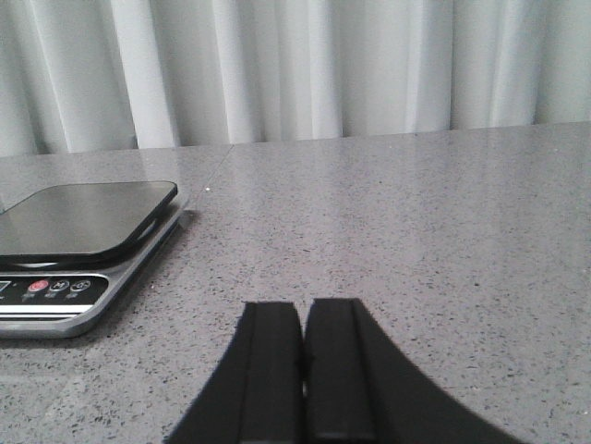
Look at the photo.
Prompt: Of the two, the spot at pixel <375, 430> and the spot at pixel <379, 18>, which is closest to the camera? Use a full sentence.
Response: Of the spot at pixel <375, 430> and the spot at pixel <379, 18>, the one in front from the camera's view is the spot at pixel <375, 430>.

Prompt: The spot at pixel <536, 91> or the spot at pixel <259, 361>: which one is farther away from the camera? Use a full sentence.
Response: As for the spot at pixel <536, 91> and the spot at pixel <259, 361>, the farther away is the spot at pixel <536, 91>.

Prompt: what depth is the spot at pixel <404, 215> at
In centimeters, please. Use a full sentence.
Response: The spot at pixel <404, 215> appears at a camera distance of 41.5 centimeters.

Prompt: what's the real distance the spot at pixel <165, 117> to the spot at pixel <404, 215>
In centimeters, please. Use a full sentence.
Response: From the spot at pixel <165, 117> to the spot at pixel <404, 215> it is 43.4 centimeters.

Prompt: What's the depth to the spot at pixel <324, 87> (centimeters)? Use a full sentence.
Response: The camera's distance to the spot at pixel <324, 87> comes out to 67.0 centimeters.

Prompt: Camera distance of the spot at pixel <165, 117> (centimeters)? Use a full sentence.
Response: The distance between the lens and the spot at pixel <165, 117> is 69.7 centimeters.

